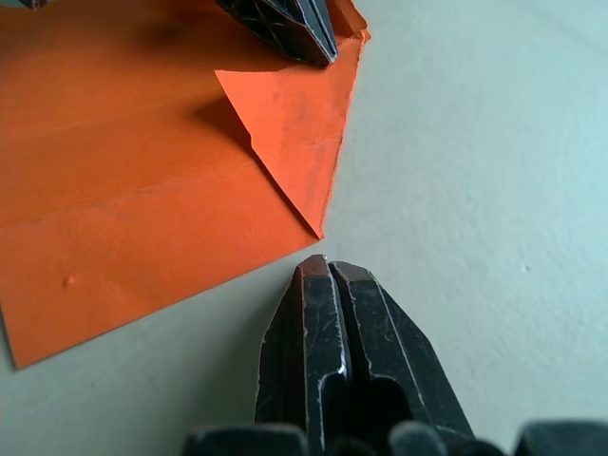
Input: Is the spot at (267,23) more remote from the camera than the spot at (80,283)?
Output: Yes.
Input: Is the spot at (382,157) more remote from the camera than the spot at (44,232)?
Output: Yes.
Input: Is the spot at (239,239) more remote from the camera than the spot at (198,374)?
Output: Yes.
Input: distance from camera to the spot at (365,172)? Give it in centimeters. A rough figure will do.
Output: Depth: 12 centimetres.
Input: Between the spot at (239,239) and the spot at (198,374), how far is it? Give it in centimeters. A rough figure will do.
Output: I'd say 4 centimetres.
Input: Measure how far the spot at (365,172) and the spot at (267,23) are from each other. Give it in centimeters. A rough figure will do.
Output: 7 centimetres
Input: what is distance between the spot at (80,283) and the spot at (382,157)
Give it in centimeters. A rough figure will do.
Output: Best guess: 10 centimetres.
